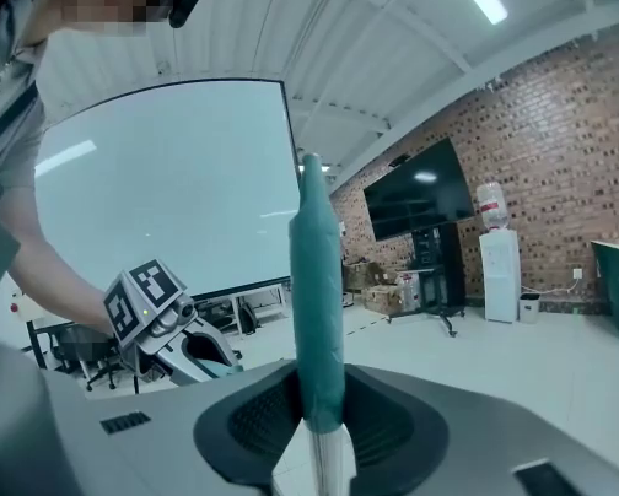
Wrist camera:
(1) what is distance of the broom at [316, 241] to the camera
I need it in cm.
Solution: About 7.8 centimeters
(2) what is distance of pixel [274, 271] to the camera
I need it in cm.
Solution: About 59.5 centimeters
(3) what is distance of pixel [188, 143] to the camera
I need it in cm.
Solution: About 54.9 centimeters
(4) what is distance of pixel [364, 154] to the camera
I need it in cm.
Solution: About 300.9 centimeters
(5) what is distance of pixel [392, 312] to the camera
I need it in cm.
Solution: About 205.1 centimeters
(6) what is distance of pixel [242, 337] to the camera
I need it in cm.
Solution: About 231.4 centimeters
